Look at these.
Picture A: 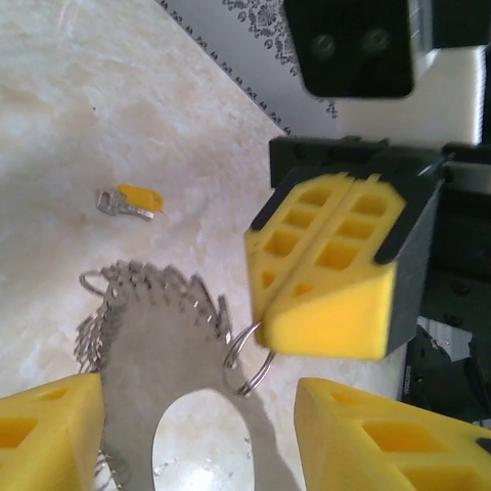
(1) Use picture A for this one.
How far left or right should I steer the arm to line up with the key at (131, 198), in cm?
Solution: Best guess: 6.2 cm left.
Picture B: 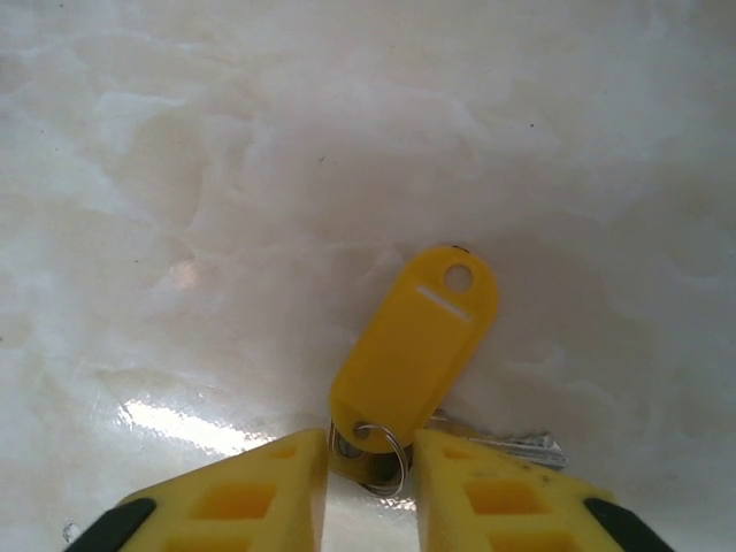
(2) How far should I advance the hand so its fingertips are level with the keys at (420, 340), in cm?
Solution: 1.3 cm from the fingertips.
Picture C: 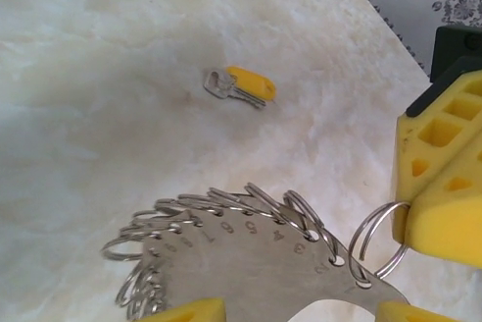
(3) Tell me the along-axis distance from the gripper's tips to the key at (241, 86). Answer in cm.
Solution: 24.1 cm more.
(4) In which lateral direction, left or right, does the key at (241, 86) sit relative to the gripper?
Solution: Left!
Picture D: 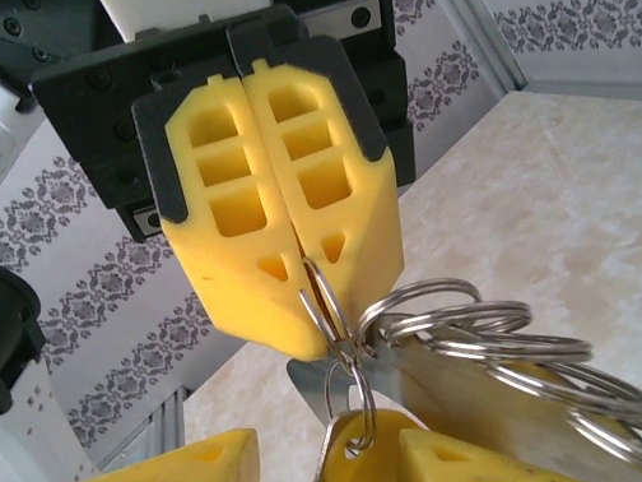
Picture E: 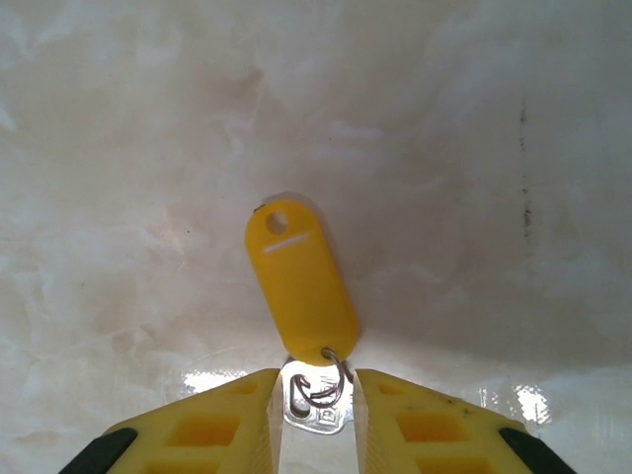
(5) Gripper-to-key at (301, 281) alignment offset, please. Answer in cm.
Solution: 0.5 cm left and 1.5 cm up should do it.
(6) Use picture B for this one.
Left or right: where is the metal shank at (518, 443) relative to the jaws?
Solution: From what I can see, right.
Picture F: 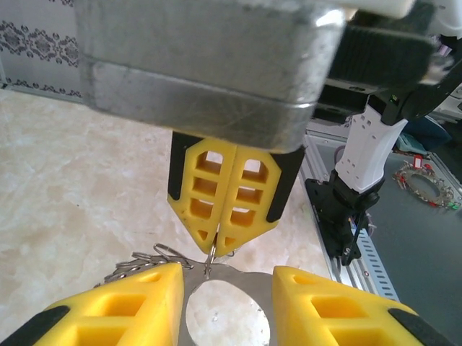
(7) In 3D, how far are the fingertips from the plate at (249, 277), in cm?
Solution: The gap is 7.1 cm.
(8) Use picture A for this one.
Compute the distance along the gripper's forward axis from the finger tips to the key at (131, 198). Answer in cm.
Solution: Around 27.6 cm forward.
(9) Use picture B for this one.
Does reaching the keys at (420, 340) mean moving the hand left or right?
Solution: Right.
